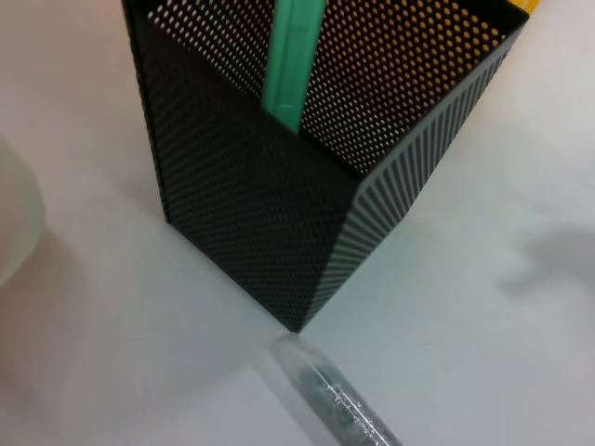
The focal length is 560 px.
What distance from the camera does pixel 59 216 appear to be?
226 mm

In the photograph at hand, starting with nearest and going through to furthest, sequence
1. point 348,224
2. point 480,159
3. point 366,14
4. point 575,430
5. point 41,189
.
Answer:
point 348,224 < point 366,14 < point 575,430 < point 41,189 < point 480,159

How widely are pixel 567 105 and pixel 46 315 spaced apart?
0.25 meters

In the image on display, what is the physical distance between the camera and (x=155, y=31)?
13.1cm

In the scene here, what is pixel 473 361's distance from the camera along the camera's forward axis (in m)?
0.21

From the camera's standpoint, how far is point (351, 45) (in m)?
0.19

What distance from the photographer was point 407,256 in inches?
9.18

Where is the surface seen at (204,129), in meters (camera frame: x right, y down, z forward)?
(-0.023, -0.025, 0.148)

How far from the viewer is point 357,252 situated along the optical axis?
19.2cm

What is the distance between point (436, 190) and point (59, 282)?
0.521 feet

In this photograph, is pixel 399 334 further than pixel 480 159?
No

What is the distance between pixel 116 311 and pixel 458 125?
0.14 metres

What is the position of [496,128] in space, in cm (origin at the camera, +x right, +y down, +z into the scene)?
(9.7, -4.6, 26.9)

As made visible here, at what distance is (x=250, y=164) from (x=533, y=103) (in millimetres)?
192

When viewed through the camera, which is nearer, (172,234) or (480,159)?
(172,234)

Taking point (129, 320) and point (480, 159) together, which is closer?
point (129, 320)

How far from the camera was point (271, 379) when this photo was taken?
8.04 inches

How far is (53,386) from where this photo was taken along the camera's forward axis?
196 millimetres

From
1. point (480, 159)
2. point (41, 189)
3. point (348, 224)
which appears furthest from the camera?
point (480, 159)

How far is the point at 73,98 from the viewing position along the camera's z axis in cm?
25.2

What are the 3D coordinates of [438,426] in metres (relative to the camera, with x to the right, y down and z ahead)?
(0.052, 0.071, 0.203)

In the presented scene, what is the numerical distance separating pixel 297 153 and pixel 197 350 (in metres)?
0.11

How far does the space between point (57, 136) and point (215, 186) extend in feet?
0.36
